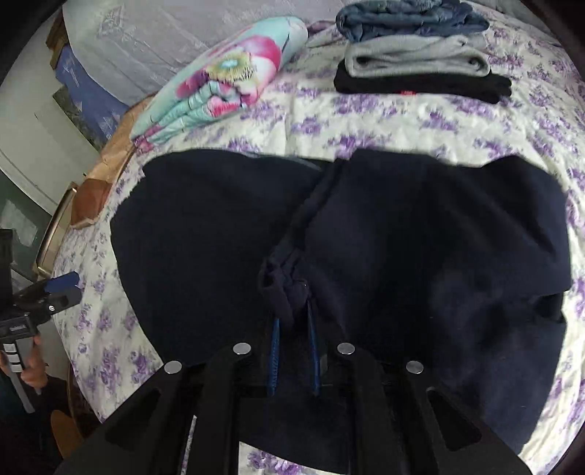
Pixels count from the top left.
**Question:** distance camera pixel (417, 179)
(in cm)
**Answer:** 15 centimetres

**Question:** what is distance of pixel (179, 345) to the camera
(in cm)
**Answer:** 15 centimetres

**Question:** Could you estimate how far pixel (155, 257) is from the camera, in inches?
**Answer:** 8 inches

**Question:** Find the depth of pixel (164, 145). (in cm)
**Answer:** 42 centimetres

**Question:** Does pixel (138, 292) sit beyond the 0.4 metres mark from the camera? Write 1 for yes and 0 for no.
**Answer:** 0

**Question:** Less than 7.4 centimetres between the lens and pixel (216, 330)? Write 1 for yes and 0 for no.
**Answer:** 0

